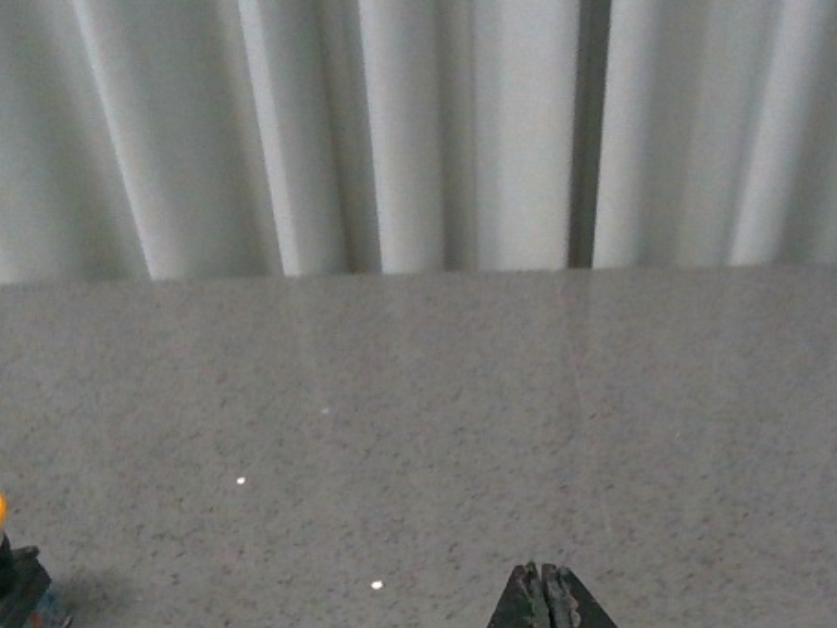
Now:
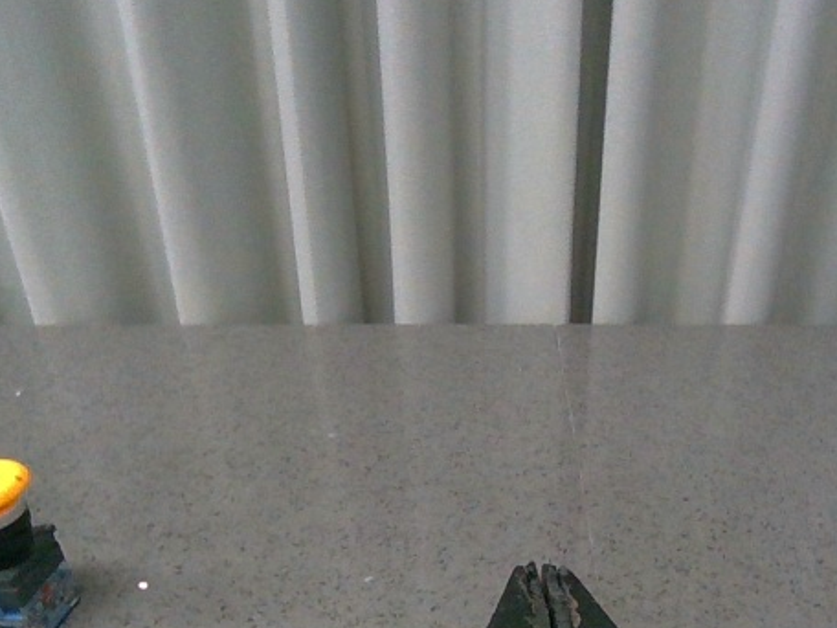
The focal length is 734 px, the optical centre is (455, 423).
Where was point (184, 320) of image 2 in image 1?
[155, 274]
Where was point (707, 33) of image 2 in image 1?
out of view
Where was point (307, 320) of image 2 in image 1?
[288, 270]
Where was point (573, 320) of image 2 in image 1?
[572, 264]
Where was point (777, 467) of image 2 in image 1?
[796, 436]
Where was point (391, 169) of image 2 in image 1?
[374, 105]
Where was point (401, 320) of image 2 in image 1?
[389, 268]
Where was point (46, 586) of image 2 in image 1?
[35, 615]
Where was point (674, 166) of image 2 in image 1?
[682, 95]
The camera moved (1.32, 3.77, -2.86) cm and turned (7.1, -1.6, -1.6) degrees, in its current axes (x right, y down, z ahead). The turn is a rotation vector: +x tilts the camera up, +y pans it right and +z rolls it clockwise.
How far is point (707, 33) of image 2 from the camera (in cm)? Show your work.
Same point in image 1: out of view, so can't triangulate
Depth by eye ≈ 55.8 cm
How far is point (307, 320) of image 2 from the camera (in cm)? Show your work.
Same point in image 1: (288, 270)
Lens distortion: small
With the camera's turn undone = (288, 270) rotated by (-7.1, 1.6, 1.6) degrees = (315, 359)
Disparity in y = 359 − 320 = 39 px
Pixels from centre = 359 − 423 = -64 px
Depth = (focal length × move down − pixels from centre × move ahead) ÷ disparity = (734 × 3.77 − (-64) × (-2.86)) ÷ 39 = (2767.18 − 183.04) ÷ 39 = 2584.14 ÷ 39 = 66.3 cm
